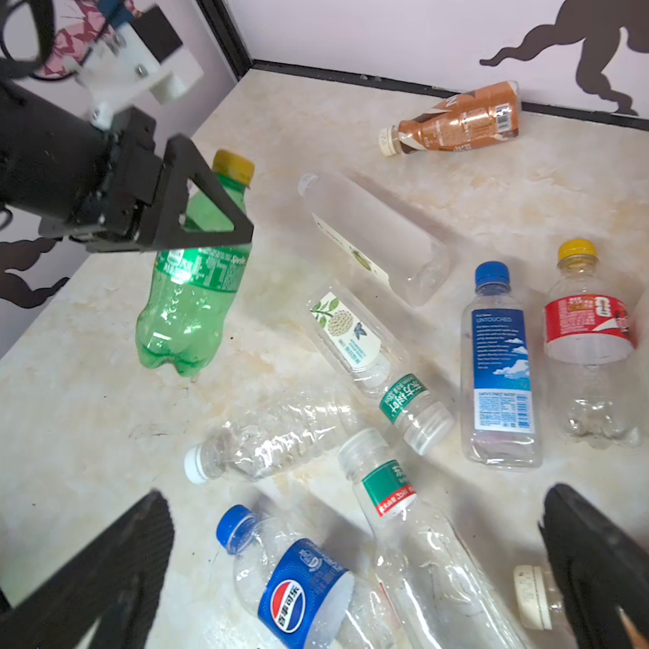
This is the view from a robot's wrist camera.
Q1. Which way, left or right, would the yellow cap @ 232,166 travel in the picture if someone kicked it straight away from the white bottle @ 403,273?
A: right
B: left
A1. B

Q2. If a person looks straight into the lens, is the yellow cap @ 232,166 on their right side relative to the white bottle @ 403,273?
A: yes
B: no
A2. A

